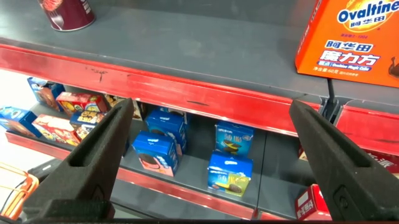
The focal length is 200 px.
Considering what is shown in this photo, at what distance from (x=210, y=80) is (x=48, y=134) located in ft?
2.250

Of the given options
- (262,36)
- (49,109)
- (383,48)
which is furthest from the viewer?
(49,109)

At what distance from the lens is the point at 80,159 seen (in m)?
0.079

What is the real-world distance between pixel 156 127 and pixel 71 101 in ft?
1.128

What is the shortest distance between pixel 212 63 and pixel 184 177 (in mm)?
437

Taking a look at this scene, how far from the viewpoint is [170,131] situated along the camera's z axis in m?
0.558

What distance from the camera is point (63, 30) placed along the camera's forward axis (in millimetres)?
312

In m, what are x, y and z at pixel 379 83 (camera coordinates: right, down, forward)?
(0.188, -0.031, 0.209)

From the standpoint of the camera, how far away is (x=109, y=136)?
0.087 metres

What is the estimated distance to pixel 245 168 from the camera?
47.0 cm

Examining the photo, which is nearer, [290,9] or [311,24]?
[311,24]

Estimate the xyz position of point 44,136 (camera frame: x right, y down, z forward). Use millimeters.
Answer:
(-526, 79, 684)

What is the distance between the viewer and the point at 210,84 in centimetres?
22.8

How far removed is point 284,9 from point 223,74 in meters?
0.192

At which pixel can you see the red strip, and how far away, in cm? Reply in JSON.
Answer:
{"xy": [186, 87], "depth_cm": 23.7}

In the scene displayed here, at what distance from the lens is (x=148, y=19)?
330 mm

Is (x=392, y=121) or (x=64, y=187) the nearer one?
(x=64, y=187)

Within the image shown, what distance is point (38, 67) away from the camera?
0.294 meters
